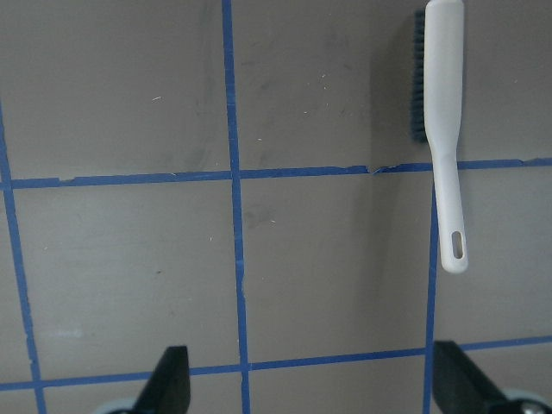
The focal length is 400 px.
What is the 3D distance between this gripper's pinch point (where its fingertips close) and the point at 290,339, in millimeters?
350

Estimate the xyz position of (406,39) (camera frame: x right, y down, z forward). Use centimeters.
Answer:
(14.3, -18.7, 44.2)

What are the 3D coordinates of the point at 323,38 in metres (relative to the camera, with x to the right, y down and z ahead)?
(0.050, -0.184, 0.433)

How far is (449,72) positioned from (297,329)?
13.13 inches

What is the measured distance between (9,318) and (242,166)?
0.32 m

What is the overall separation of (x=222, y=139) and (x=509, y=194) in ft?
1.15

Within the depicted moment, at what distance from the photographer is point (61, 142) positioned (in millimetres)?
425

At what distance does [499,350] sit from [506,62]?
1.197 ft

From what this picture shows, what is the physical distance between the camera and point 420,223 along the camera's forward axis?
1.589 ft

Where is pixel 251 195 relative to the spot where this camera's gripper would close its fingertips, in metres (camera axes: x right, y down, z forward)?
(-0.042, -0.073, 0.296)

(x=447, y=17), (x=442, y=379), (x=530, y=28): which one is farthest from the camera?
(x=530, y=28)

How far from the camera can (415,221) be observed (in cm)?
48.3

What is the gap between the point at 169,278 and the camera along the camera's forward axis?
18.31 inches

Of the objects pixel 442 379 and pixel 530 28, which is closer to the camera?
pixel 442 379

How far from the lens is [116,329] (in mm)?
470

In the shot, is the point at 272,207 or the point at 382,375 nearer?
the point at 272,207

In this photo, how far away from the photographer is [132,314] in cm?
46.9

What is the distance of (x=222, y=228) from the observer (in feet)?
1.51

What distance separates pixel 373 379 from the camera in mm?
518

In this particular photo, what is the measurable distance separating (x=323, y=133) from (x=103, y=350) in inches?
14.25

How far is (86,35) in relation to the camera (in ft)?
1.34

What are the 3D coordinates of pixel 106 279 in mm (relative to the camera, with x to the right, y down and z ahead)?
(-195, 81, 458)

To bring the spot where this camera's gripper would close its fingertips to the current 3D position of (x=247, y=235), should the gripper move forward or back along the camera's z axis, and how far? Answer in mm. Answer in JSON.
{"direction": "forward", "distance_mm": 304}

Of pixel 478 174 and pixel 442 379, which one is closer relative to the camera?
pixel 442 379

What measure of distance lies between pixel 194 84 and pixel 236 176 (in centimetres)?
10.8

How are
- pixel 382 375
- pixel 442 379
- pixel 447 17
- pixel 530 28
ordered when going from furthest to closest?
pixel 382 375
pixel 530 28
pixel 447 17
pixel 442 379

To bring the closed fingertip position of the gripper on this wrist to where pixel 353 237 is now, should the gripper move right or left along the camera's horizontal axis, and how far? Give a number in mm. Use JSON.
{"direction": "right", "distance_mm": 79}
